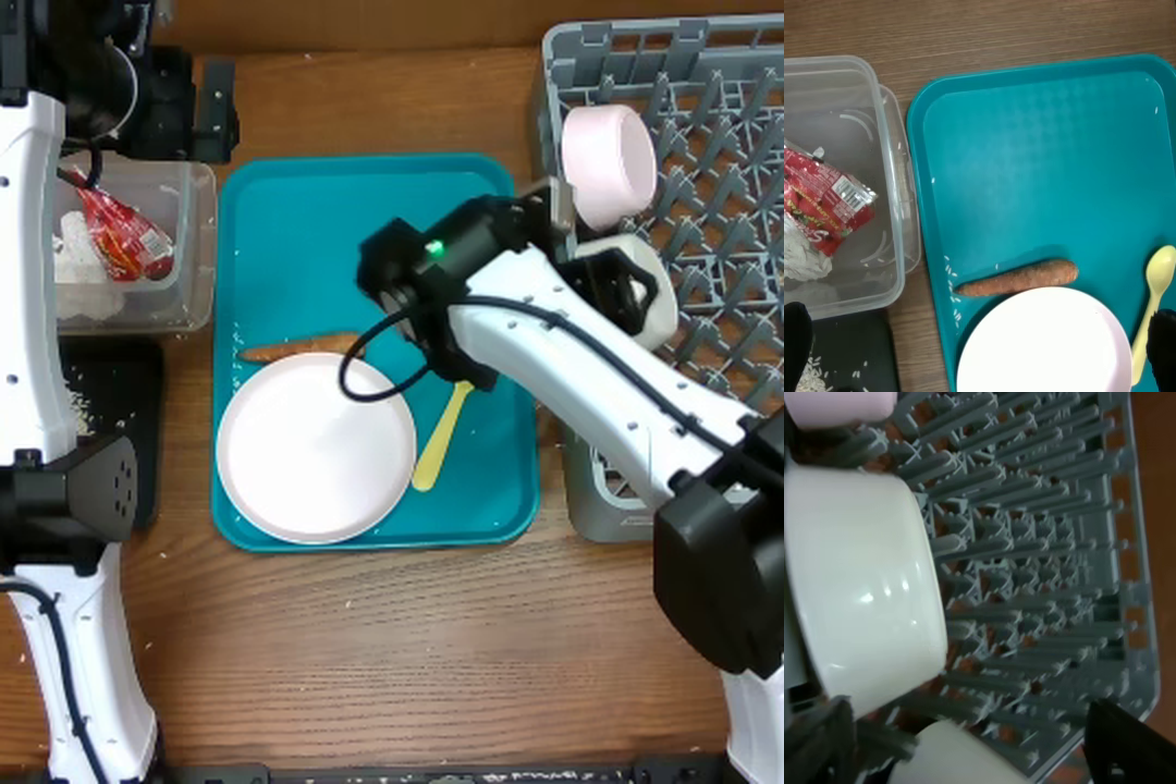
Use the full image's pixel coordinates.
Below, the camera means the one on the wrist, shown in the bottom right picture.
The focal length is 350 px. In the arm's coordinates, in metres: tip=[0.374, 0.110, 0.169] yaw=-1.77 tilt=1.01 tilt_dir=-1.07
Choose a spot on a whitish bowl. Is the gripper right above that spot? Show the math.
Whitish bowl: at (858, 599)
Where the gripper would land: (845, 692)
Gap right in the image ≈ 0.001 m
Gap up in the image ≈ 0.035 m
Image right, in the arm's axes = (cos(yaw), sin(yaw)) = (cos(-1.77), sin(-1.77)) = (-0.198, -0.980)
Image up, in the arm's axes = (-sin(yaw), cos(yaw)) = (0.980, -0.198)
Move = gap right × image right + gap up × image up = 0.001 × (-0.198, -0.980) + 0.035 × (0.980, -0.198) = (0.034, -0.008) m
New position = tip + move = (0.374, 0.110) + (0.034, -0.008) = (0.408, 0.102) m
Distance to move = √(0.034² + (-0.008)²) = 0.035 m
Lined up (within 0.02 m)? 0.035 ≥ 0.02, so no
